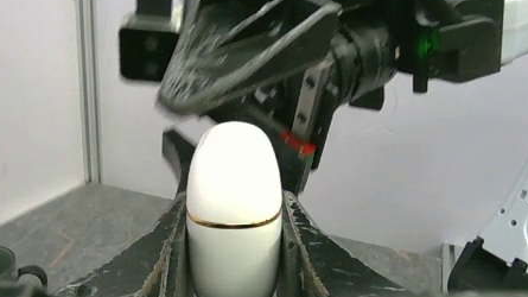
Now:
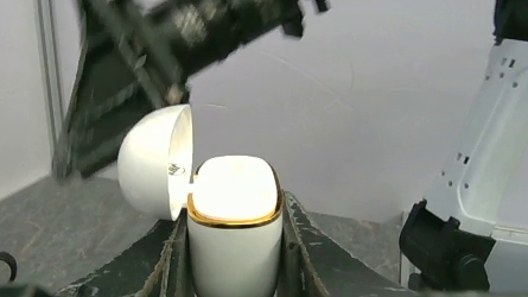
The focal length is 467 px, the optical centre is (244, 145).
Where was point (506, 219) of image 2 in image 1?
out of view
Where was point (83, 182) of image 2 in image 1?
[115, 194]
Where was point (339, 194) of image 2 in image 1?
[376, 221]
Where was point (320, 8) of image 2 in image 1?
moved
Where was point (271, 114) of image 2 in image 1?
hidden
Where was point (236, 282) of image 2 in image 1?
moved
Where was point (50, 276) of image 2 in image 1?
hidden
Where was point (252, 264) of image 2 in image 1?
moved
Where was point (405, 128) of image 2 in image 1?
[449, 157]
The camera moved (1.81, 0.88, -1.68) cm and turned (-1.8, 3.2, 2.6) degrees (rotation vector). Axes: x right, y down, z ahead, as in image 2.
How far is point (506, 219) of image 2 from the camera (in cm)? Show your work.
In image 1: out of view, so can't triangulate
Depth ≈ 77.1 cm
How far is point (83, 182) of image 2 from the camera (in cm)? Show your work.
In image 1: (115, 194)
Lens distortion: small
With the camera's turn undone = (115, 194) rotated by (1.8, -3.2, -2.6) degrees = (89, 186)
Shift in x = 89 - 83 = 6 px, too small to triangulate
Depth ≈ 93.9 cm
